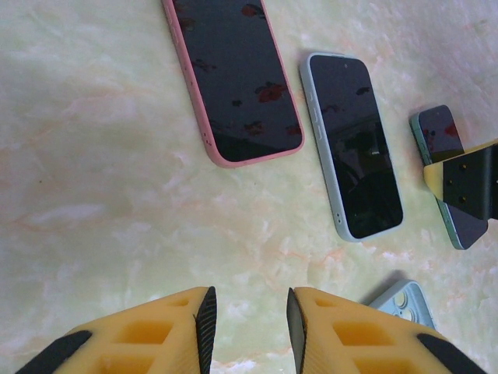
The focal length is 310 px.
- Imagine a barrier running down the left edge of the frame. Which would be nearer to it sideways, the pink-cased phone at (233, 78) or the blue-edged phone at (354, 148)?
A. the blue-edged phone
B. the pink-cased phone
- B.
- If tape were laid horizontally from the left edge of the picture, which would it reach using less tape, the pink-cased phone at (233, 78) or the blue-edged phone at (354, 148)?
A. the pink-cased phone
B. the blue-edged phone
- A.
